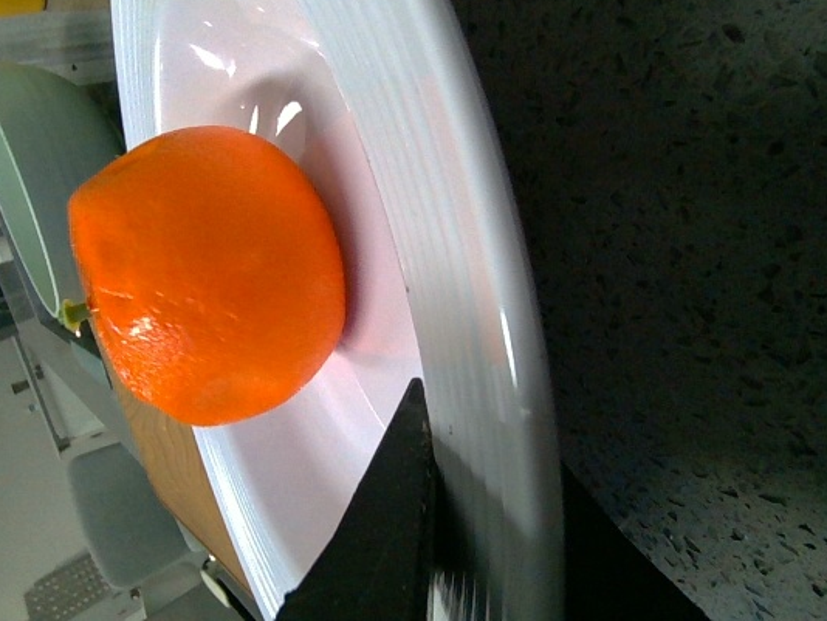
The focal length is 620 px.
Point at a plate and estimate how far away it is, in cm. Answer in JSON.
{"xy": [319, 31], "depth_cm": 7.5}
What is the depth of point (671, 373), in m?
0.104
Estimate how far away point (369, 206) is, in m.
0.136
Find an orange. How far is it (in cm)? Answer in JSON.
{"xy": [206, 248], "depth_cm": 12.3}
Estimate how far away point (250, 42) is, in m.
0.149
